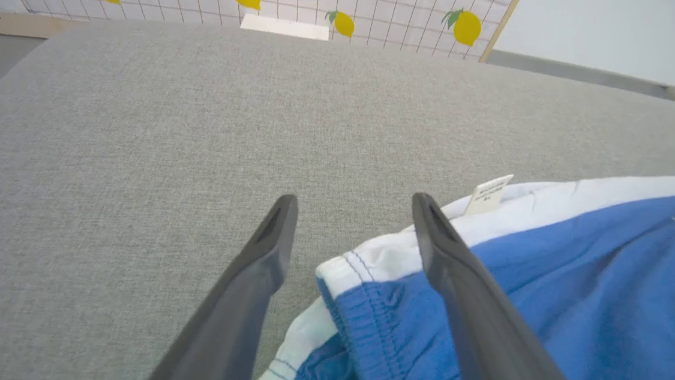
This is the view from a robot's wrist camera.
The offset in depth of the spot at pixel (435, 80) relative to the spot at pixel (315, 179) is 10.1 cm.
The spot at pixel (270, 168) lies at roughly 19.6 cm from the camera.
The estimated depth of the spot at pixel (45, 342) from the camera is 12.9 cm.
